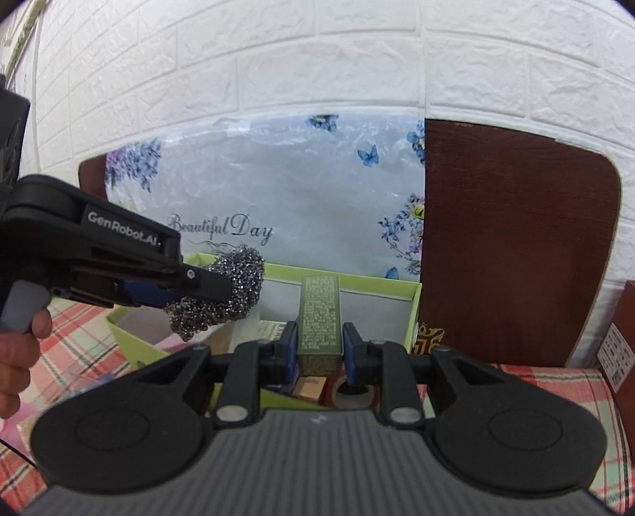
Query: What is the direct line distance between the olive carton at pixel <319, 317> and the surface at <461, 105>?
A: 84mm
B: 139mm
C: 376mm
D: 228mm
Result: D: 228mm
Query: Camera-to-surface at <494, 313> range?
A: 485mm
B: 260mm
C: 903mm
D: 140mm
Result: B: 260mm
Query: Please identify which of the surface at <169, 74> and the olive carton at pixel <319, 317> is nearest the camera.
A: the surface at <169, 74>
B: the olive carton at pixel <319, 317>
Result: B: the olive carton at pixel <319, 317>
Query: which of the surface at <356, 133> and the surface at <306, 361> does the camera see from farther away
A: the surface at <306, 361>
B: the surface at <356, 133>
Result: B: the surface at <356, 133>
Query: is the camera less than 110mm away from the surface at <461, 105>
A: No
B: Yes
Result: A: No
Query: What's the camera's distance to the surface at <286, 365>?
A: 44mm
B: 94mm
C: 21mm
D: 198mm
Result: B: 94mm
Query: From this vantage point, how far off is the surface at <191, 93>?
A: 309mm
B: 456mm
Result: A: 309mm
